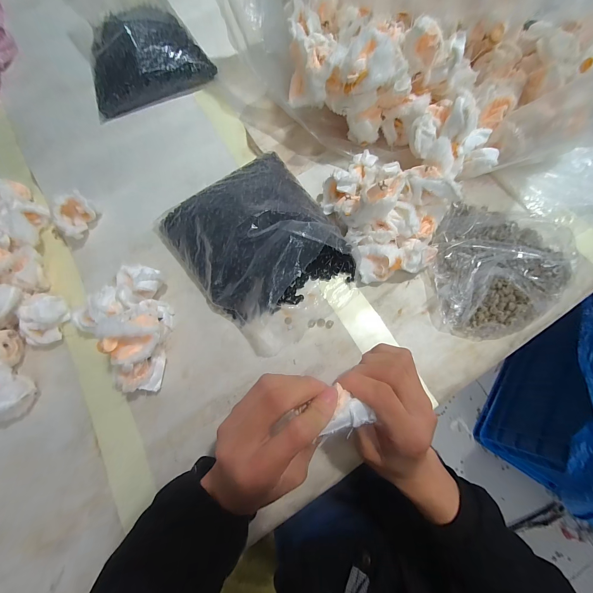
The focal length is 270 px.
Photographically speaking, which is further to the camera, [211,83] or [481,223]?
[211,83]

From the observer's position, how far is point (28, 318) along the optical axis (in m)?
0.319

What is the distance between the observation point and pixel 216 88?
18.03 inches

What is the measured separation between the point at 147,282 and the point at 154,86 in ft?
1.097

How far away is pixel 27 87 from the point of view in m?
0.459

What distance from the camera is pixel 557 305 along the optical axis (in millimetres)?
329

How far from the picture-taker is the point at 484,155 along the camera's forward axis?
1.115 ft

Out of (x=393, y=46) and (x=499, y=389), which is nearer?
(x=393, y=46)

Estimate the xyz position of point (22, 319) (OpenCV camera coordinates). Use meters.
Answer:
(-0.319, 0.027, 0.317)

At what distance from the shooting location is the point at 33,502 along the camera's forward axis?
28.5cm

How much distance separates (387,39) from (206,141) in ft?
0.913

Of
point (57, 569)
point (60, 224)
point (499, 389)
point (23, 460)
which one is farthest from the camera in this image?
point (499, 389)

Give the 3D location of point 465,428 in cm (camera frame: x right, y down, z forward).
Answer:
(58.0, 45.5, 93.4)

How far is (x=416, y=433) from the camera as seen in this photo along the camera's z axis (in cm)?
20.6

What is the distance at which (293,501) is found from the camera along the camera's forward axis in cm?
28.0

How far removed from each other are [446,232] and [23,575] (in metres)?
0.586

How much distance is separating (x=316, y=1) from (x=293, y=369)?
496 millimetres

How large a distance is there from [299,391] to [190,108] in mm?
485

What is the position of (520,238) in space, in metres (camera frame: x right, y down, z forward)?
(0.281, -0.073, 0.341)

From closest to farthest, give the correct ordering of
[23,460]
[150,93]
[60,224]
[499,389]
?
1. [23,460]
2. [60,224]
3. [150,93]
4. [499,389]

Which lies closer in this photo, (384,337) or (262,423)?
(262,423)

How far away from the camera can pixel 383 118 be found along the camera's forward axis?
1.267 ft

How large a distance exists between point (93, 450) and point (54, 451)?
0.044m
